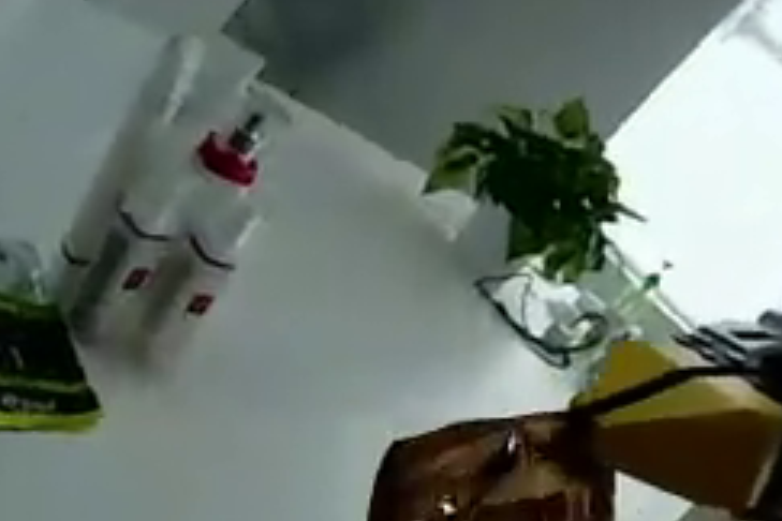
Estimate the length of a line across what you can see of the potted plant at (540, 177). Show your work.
Physical span: about 33.1 cm
Edges: (475, 122), (608, 234)
Apparent span = sqrt((608 - 475)^2 + (234 - 122)^2) = 174 px
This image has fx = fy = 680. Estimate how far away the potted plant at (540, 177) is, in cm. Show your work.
Distance = focal length * physical span / apparent span = 680 * 33.1 / 174 = 129.4 cm
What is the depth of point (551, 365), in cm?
111.6
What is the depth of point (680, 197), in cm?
253.6
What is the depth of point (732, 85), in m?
2.472
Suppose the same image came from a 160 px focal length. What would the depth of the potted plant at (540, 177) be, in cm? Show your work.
Distance = focal length * physical span / apparent span = 160 * 33.1 / 174 = 30.4 cm
